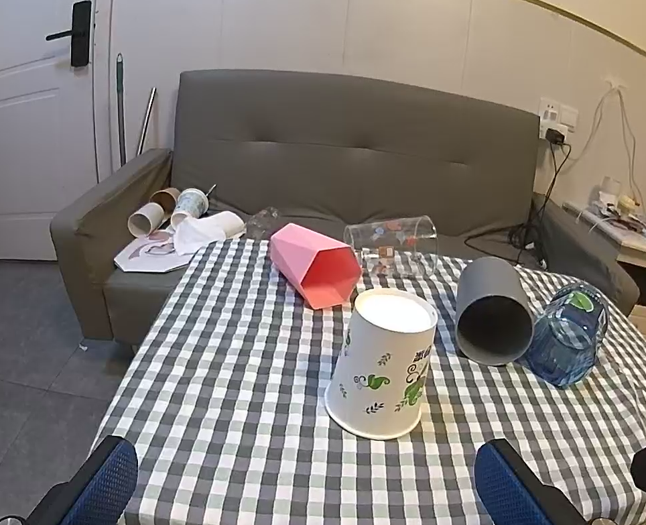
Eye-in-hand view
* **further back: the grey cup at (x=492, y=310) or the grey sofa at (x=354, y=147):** the grey sofa
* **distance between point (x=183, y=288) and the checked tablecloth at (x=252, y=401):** 0.175 m
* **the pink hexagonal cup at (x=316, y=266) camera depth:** 0.380 m
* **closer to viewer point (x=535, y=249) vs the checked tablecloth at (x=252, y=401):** the checked tablecloth at (x=252, y=401)
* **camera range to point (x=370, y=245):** 0.447 m
